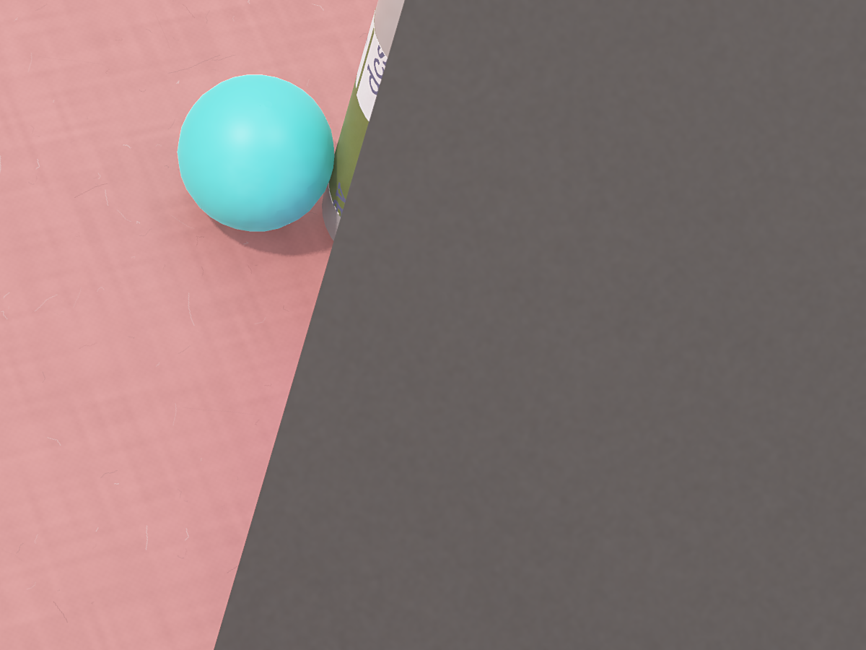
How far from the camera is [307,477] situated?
627 mm

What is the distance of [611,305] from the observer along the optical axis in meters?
0.52

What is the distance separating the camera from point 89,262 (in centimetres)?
98.8

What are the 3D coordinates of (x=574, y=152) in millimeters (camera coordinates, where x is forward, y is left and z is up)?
(496, -25, 31)

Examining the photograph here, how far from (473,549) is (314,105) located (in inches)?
16.23

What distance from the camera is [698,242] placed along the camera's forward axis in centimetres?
48.7

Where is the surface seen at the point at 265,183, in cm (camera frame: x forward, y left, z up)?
(97.0, 5.9, 5.0)

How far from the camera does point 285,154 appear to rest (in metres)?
0.97

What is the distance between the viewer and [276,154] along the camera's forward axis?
3.176 feet

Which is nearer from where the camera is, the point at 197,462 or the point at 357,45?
the point at 197,462

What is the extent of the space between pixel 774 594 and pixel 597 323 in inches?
2.55

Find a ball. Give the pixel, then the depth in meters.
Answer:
(255,152), 0.967 meters

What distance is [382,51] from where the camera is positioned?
92.8 centimetres

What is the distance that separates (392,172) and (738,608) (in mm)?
110

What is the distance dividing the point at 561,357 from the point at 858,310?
0.08 m

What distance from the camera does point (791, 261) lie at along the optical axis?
0.47 m

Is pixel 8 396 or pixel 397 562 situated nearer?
pixel 397 562

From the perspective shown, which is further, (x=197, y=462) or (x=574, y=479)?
(x=197, y=462)
